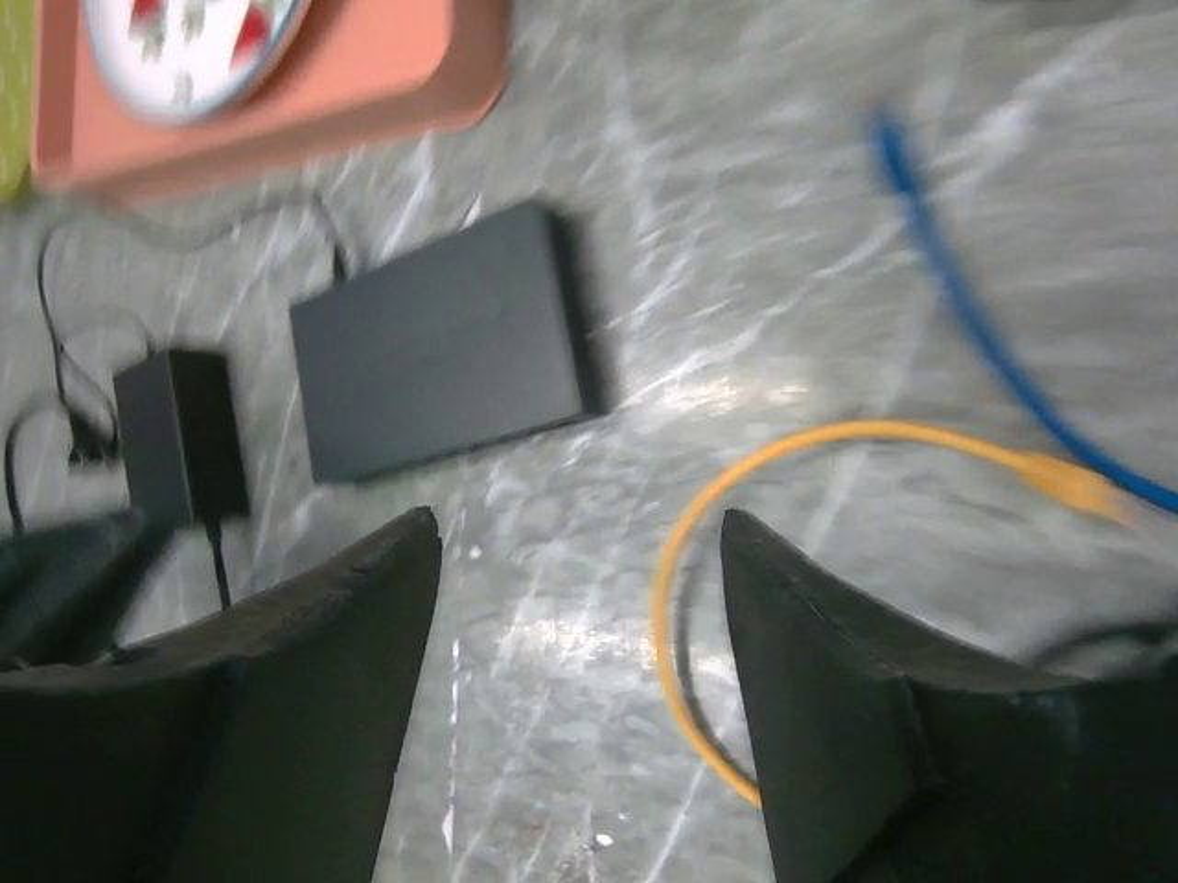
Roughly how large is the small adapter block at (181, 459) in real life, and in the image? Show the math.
Actual span ~ 10.0 cm
Edges: (164, 349), (192, 522)
Span in the image = sqrt((192 - 164)**2 + (522 - 349)**2) = 175 px
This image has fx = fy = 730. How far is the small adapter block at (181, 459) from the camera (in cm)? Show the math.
Depth = focal length * actual span / span in the image = 730 * 10.0 / 175 = 41.7 cm
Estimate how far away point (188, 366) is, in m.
0.414
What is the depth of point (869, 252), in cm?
27.7
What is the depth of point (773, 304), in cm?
29.3
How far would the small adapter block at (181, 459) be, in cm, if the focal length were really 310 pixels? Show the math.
Depth = focal length * actual span / span in the image = 310 * 10.0 / 175 = 17.7 cm
